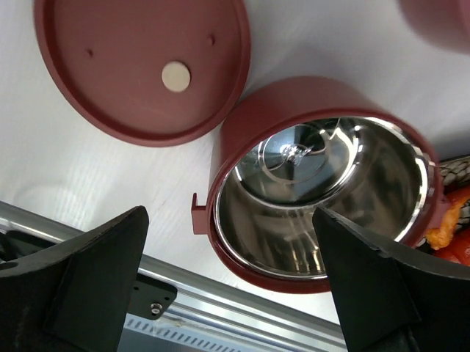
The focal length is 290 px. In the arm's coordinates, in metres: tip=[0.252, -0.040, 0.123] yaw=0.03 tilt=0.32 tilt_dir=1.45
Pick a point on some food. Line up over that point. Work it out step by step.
Food: at (439, 237)
Spot straight below the gripper: (227, 133)
Offset right in the picture ≈ 0.212 m
Offset up in the picture ≈ -0.102 m
Picture right, in the arm's axes = (cos(yaw), sin(yaw)) = (cos(0.03), sin(0.03)) = (1.000, 0.030)
Picture up, in the arm's axes = (-sin(yaw), cos(yaw)) = (-0.030, 1.000)
Move = offset right × picture right + offset up × picture up = 0.212 × (1.000, 0.030) + (-0.102) × (-0.030, 1.000) = (0.215, -0.096) m
Goal = tip + move = (0.252, -0.040) + (0.215, -0.096) = (0.467, -0.136) m
Length of the move = √(0.215² + (-0.096)²) = 0.235 m
Lined up to begin with (within 0.02 m)? 0.235 ≥ 0.02, so no
